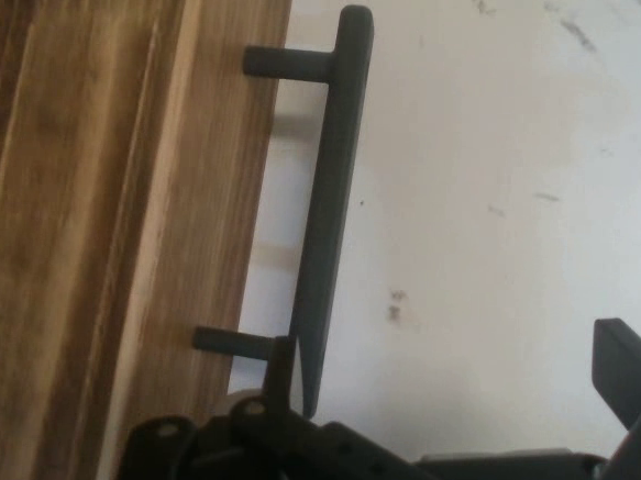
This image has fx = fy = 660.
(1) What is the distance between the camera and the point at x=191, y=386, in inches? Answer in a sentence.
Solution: In this image, the depth of the point at x=191, y=386 is roughly 11.3 in.
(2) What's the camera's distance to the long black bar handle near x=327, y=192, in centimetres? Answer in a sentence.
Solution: The long black bar handle near x=327, y=192 is at a depth of 28.4 cm.
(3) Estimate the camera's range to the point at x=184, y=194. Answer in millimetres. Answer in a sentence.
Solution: The estimated depth of the point at x=184, y=194 from the camera is 252 mm.
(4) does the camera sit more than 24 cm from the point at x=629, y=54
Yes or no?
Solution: Yes.
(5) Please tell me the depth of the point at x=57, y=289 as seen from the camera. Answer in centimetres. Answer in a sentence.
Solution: The estimated depth of the point at x=57, y=289 from the camera is 22.3 cm.
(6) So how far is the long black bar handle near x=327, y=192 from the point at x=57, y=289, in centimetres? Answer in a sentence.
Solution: Going straight from the long black bar handle near x=327, y=192 to the point at x=57, y=289 covers 11.5 cm.
